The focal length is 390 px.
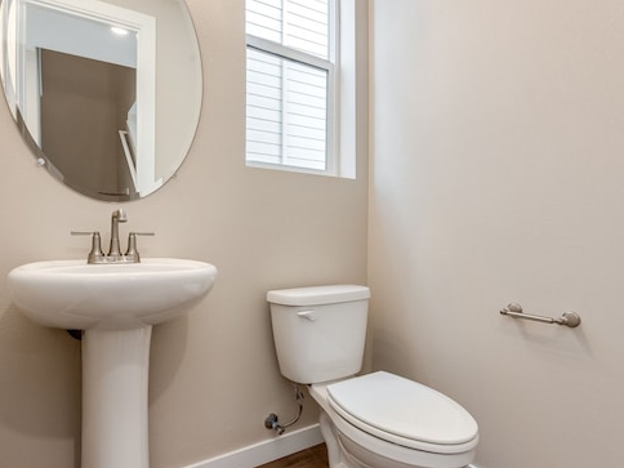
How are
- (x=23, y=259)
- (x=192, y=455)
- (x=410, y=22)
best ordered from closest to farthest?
(x=23, y=259) < (x=192, y=455) < (x=410, y=22)

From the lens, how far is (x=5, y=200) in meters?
1.08

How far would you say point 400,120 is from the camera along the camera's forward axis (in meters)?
1.74

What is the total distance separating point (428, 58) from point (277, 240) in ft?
3.14

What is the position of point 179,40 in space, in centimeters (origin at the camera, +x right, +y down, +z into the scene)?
(-48, -69, 139)

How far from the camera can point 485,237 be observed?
4.64ft

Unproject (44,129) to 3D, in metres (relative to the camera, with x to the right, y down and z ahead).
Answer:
(-0.81, -0.31, 1.14)

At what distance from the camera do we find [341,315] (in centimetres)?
152

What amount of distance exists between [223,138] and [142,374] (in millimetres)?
879

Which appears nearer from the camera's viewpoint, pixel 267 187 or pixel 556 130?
pixel 556 130

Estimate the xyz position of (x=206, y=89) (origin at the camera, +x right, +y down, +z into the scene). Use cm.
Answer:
(-39, -54, 145)

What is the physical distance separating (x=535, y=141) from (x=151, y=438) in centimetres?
162

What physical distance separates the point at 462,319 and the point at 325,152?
1.00 m

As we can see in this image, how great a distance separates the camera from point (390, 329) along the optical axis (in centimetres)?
178

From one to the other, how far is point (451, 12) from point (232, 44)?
2.78ft

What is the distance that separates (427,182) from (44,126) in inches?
53.8

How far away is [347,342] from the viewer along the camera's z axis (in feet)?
5.03

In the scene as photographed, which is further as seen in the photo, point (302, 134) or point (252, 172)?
point (302, 134)

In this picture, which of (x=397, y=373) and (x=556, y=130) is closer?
(x=556, y=130)

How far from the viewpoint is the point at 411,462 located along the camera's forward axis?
40.1 inches

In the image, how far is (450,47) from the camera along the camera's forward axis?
5.05 feet

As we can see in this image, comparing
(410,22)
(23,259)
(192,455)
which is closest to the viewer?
(23,259)

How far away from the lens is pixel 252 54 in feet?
5.67
